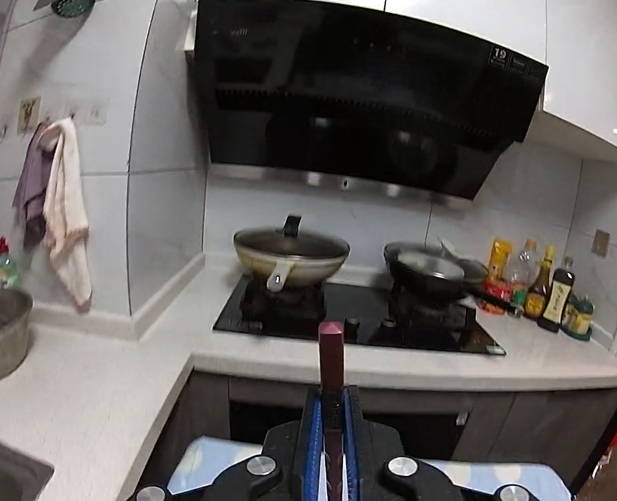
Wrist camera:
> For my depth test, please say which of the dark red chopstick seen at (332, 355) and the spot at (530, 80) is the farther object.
The spot at (530, 80)
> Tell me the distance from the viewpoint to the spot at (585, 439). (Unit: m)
0.811 m
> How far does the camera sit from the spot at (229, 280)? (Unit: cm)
116.1 cm
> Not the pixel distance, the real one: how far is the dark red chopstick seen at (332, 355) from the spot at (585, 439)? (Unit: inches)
50.7 in
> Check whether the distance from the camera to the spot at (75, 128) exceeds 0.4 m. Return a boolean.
True
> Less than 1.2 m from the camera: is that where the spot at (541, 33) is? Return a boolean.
True
